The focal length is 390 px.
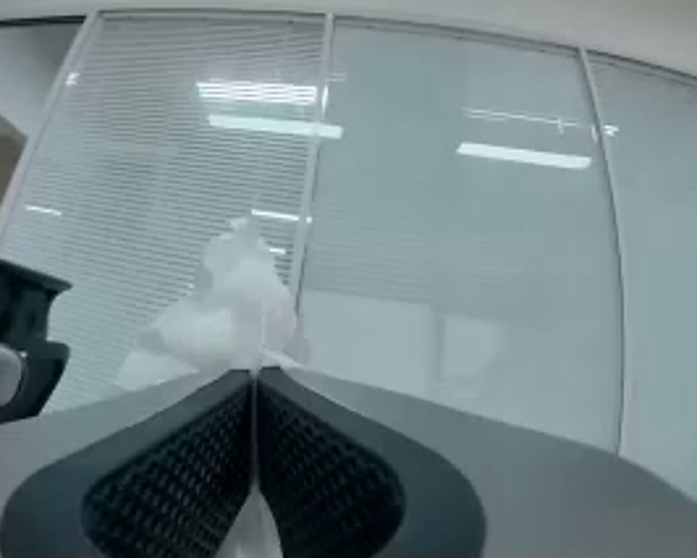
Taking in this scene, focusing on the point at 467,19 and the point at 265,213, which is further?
the point at 467,19

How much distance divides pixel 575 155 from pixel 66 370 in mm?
1792

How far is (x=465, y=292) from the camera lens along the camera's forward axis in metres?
1.205

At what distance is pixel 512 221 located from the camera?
4.085 ft

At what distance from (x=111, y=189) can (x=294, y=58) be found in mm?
804

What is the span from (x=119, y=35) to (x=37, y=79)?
44.9cm

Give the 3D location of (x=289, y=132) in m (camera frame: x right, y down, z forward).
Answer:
(-0.186, -0.475, 1.223)

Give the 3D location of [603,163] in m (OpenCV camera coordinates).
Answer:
(0.925, -0.357, 1.300)

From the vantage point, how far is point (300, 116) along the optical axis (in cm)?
123.5

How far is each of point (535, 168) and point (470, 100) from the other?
12.76 inches

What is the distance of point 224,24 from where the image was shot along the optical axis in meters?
1.256

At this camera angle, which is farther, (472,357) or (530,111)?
(530,111)

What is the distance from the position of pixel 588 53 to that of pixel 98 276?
2.000 m

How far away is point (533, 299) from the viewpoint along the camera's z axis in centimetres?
121.7

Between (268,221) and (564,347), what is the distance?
976mm

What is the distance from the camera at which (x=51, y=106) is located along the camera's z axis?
1107 mm

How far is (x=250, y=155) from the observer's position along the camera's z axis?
1.198m

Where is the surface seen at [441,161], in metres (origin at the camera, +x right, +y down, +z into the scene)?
(0.310, -0.369, 1.255)

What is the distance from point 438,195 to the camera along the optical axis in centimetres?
123.8

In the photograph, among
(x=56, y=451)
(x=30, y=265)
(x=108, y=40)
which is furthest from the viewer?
(x=108, y=40)

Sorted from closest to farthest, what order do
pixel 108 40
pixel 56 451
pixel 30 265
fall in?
pixel 56 451 < pixel 30 265 < pixel 108 40

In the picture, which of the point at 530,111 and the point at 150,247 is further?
the point at 530,111

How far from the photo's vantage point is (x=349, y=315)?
1.168 meters
